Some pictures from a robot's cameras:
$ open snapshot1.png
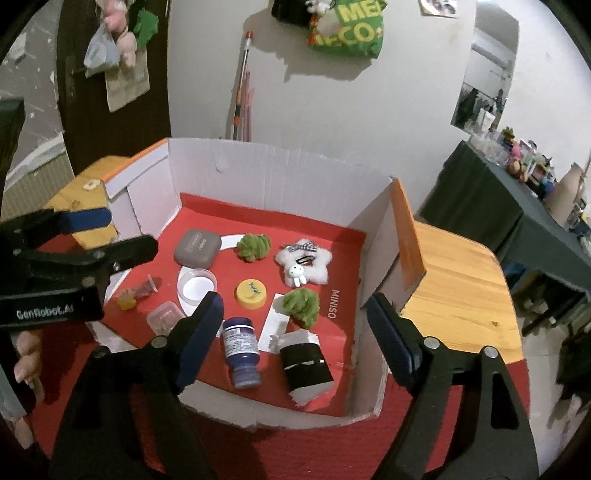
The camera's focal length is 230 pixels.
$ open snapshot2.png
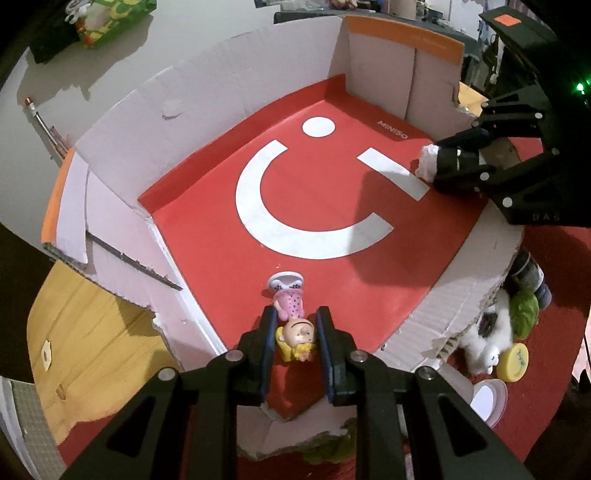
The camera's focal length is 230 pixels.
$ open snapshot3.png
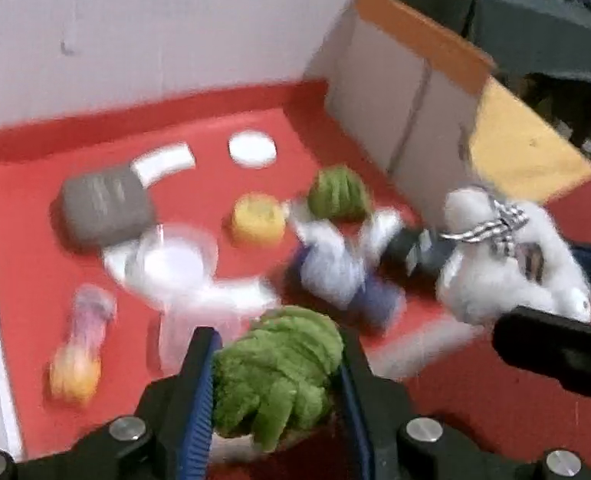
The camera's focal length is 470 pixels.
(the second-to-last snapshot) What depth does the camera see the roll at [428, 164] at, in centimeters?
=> 14.4
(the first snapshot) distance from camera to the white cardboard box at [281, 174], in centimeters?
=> 24.9
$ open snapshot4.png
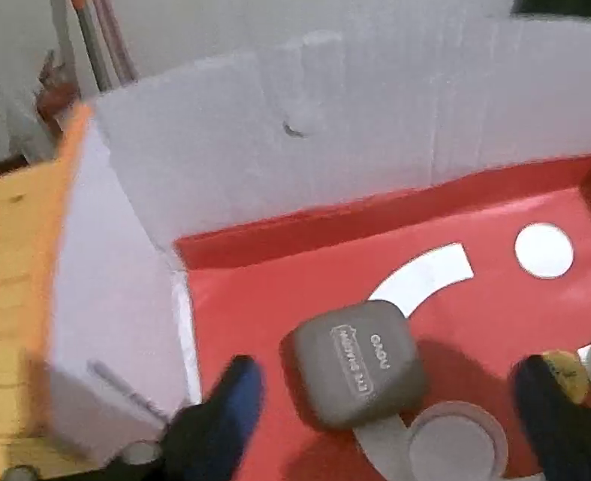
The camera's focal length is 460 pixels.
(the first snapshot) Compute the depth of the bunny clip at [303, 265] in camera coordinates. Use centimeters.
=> 25.0
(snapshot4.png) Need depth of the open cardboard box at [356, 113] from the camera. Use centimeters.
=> 17.9
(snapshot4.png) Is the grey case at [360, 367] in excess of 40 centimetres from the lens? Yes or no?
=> no
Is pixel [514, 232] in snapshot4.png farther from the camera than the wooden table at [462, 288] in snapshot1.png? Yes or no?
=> no
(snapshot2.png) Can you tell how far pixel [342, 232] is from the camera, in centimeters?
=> 15.1
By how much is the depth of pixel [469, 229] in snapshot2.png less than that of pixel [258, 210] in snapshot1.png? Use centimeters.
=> 14.8
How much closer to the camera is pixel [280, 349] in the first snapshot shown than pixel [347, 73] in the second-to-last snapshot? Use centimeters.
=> 17.5
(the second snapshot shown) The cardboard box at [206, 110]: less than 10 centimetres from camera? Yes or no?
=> no
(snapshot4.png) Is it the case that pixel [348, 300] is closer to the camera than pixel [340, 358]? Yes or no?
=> no
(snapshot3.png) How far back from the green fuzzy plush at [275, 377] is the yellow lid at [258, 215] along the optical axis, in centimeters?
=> 15.9
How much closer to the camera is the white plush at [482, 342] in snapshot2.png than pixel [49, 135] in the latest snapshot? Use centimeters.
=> 123.3
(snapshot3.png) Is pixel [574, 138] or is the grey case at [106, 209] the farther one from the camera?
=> pixel [574, 138]
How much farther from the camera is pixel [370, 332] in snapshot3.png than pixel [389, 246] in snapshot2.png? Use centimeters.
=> 8.6
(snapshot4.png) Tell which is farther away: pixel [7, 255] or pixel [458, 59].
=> pixel [7, 255]
